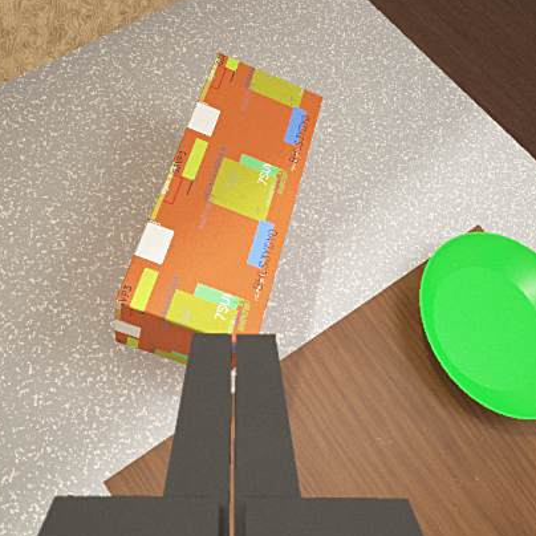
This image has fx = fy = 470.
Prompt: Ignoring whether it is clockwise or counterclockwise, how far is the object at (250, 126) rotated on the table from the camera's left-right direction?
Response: 76 degrees

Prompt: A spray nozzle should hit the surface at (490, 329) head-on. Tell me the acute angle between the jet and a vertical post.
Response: 0 degrees

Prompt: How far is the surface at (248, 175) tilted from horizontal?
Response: 0 degrees

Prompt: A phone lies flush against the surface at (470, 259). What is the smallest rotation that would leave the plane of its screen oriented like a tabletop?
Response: 34 degrees

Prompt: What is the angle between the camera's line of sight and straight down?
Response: 30 degrees

